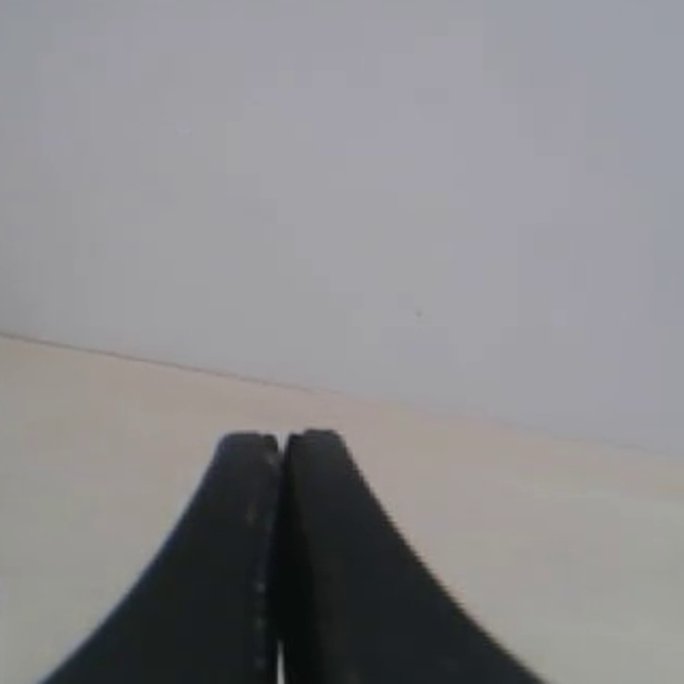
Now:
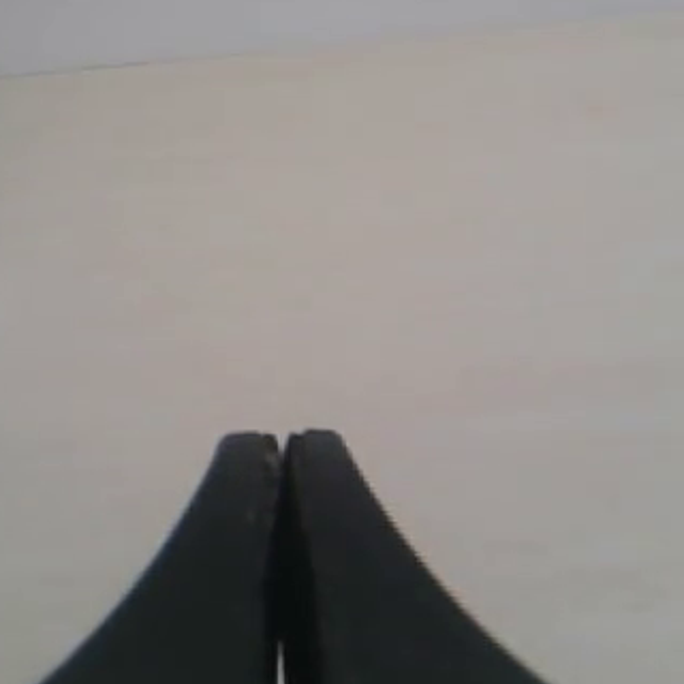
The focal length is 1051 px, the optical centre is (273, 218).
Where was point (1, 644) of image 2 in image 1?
out of view
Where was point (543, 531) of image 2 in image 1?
out of view
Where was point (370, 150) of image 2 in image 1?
hidden
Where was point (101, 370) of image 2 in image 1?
out of view
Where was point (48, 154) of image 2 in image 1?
[80, 469]
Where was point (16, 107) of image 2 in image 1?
[63, 396]
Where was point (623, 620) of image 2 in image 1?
out of view
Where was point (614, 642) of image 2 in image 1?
out of view
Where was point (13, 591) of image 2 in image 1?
out of view
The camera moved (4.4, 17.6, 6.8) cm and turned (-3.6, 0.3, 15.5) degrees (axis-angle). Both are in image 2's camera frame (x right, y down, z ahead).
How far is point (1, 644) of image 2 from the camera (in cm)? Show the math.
In image 1: out of view, so can't triangulate
Depth by eye ≈ 32.1 cm
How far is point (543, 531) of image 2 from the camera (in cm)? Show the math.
In image 1: out of view, so can't triangulate
Depth by eye ≈ 34.3 cm
